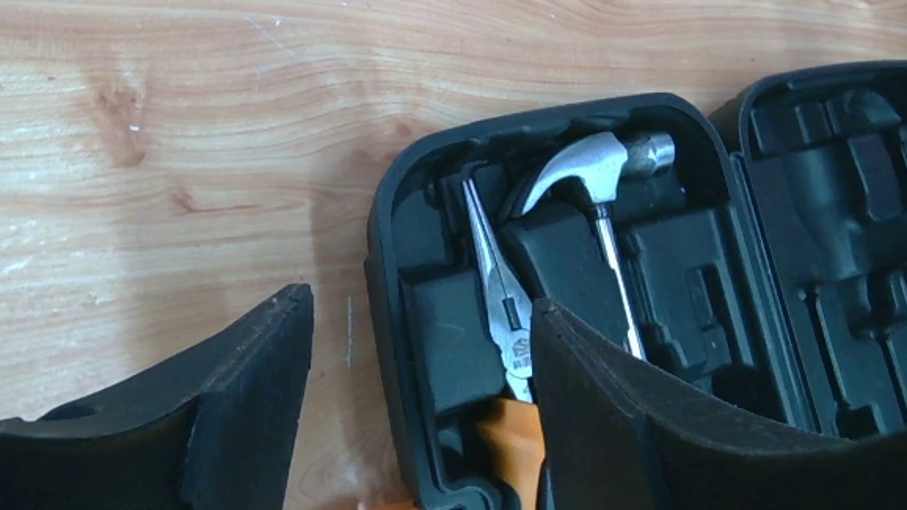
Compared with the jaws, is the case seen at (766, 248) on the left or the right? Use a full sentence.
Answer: To grasp the case, the jaws have to slide right.
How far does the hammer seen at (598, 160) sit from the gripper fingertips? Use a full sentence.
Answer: The gap between the jaw tips and the hammer seen at (598, 160) is about 0.101m.
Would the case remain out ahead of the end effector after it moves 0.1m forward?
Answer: No.
